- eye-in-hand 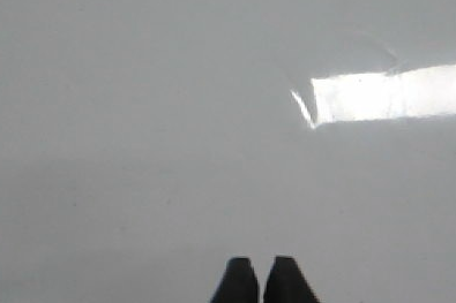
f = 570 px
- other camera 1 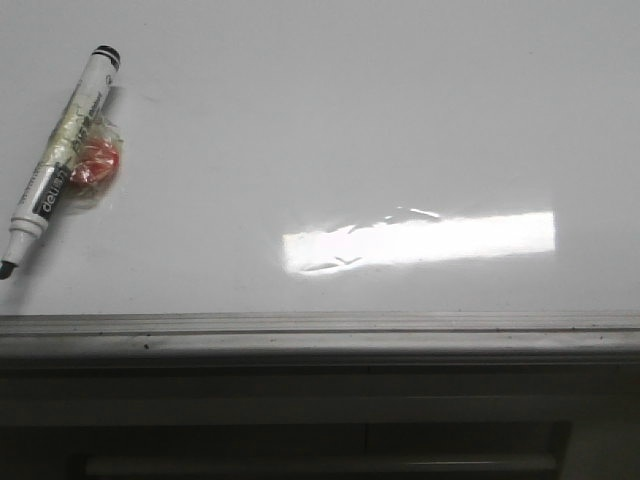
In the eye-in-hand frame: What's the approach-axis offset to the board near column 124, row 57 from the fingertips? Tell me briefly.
0.077 m in the pointing direction.
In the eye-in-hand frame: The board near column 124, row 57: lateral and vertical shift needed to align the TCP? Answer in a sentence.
Move 0.041 m to the left and 0.033 m up.
